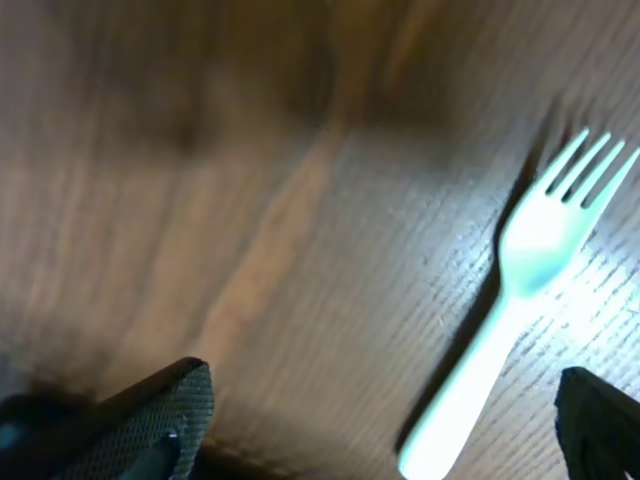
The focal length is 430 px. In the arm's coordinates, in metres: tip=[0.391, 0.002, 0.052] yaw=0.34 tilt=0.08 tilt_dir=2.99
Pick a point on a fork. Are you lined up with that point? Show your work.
Fork: at (552, 219)
Going straight down, the gripper lands at: (394, 267)
Offset right in the picture ~ 0.052 m
Offset up in the picture ~ 0.020 m
Picture right, in the arm's axes = (cos(yaw), sin(yaw)) = (cos(0.34), sin(0.34)) = (0.943, 0.333)
Picture up, in the arm's axes = (-sin(yaw), cos(yaw)) = (-0.333, 0.943)
Move = offset right * picture right + offset up * picture up = 0.052 * (0.943, 0.333) + 0.020 * (-0.333, 0.943) = (0.042, 0.036) m
New position = tip + move = (0.391, 0.002) + (0.042, 0.036) = (0.433, 0.038) m
Distance to move = sqrt(0.042**2 + 0.036**2) = 0.055 m
Lined up (within 0.02 m)? 0.055 >= 0.02, so no
